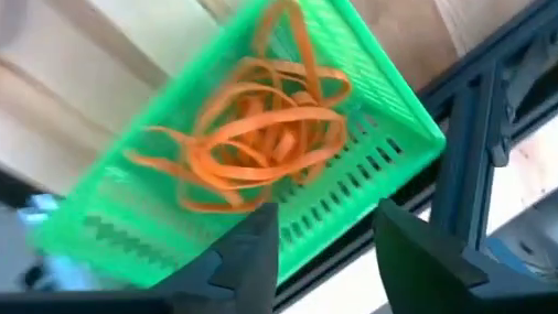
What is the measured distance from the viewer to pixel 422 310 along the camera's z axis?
71 millimetres

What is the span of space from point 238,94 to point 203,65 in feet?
0.176

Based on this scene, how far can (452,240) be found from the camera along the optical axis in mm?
75

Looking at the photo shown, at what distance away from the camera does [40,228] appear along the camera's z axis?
0.467 ft

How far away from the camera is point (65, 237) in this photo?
152 millimetres

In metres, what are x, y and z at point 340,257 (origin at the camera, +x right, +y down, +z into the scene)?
(0.047, 0.076, 0.270)

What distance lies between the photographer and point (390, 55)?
19.9 centimetres

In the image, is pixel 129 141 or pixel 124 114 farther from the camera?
pixel 124 114

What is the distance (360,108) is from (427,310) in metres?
0.149

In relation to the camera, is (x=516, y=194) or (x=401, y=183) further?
(x=516, y=194)

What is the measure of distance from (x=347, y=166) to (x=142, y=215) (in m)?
0.114

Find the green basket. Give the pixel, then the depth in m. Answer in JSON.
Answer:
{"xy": [267, 154], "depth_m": 0.190}

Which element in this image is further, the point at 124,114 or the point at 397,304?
the point at 124,114

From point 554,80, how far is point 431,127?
12.1 centimetres

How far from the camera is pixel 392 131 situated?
7.37 inches

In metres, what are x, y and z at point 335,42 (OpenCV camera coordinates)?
(0.026, -0.051, 0.158)

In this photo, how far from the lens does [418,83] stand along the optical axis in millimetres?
213

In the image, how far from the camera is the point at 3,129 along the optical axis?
0.575 ft
